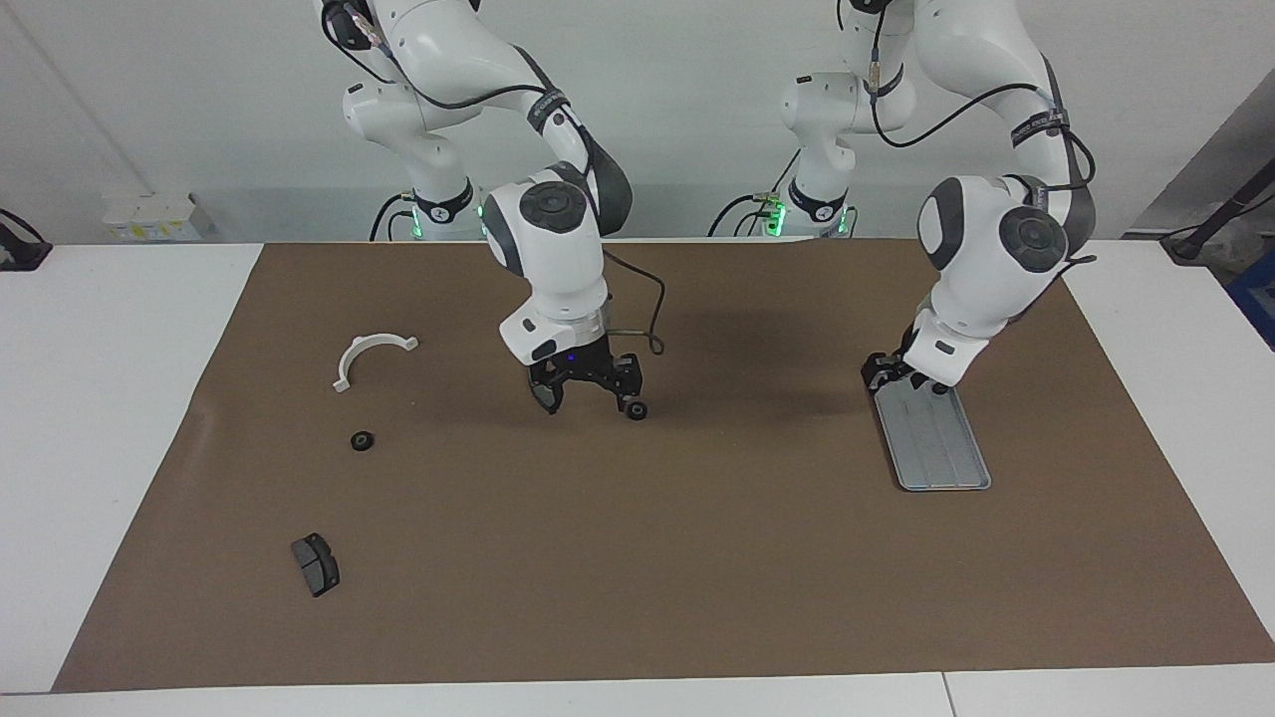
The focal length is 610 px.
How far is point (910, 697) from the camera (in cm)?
77.1
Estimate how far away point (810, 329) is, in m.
1.119
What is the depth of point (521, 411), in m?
1.008
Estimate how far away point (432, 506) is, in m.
0.907
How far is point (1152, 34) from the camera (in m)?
1.592
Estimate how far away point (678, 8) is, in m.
1.486
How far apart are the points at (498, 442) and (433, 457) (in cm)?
10.1
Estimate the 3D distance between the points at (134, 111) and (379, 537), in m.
1.524
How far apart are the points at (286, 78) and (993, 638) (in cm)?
191.9
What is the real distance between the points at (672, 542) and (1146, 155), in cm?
205.1
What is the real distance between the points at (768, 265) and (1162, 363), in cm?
72.1
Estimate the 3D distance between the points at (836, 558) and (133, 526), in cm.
100.8
